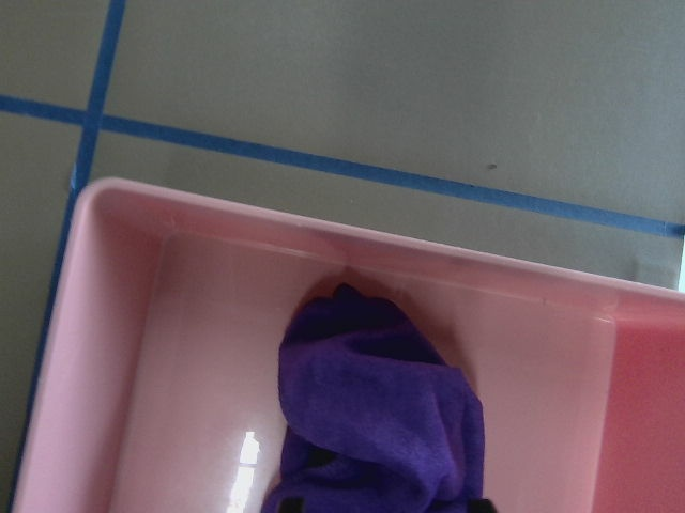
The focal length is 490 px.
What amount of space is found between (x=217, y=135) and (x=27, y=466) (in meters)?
0.210

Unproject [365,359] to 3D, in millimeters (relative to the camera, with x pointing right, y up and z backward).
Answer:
(11, -55, -261)

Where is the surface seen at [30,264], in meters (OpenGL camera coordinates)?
(-0.195, -0.006, -0.308)

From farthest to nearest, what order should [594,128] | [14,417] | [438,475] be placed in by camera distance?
[594,128] > [14,417] > [438,475]

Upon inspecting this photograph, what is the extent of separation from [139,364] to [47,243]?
3.78 inches

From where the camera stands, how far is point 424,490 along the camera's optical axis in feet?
0.785

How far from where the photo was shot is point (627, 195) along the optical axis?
344mm

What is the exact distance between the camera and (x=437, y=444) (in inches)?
9.62

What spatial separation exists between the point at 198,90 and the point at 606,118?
27.9 cm

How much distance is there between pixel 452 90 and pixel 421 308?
0.150 metres

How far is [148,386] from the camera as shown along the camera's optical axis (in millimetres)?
307

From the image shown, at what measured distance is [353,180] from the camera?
328 mm

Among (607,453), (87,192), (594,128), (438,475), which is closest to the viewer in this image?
(87,192)

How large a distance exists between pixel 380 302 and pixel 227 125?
0.152m

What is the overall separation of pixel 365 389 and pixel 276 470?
103 mm

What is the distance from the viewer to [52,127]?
313mm

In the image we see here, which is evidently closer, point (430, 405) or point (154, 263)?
point (430, 405)

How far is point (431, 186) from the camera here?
1.092 feet

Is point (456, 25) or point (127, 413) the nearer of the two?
point (127, 413)

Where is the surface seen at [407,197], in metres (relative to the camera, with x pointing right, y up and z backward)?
(0.042, 0.039, -0.331)

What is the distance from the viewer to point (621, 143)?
346mm

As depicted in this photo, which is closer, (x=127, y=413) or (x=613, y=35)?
(x=127, y=413)

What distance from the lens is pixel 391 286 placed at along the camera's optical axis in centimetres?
32.3
